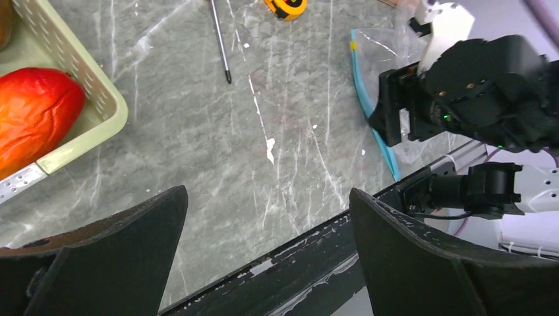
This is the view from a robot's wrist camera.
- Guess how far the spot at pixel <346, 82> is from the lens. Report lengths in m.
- Approx. 0.451 meters.
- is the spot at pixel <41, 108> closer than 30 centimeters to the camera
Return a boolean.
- True
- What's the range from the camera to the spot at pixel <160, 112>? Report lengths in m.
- Approx. 0.293 meters.
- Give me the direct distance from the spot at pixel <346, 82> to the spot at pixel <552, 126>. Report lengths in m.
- Approx. 0.264 meters.
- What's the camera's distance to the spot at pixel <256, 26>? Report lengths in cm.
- Approx. 36.5 centimeters.
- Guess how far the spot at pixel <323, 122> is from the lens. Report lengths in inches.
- Approx. 16.4 inches.
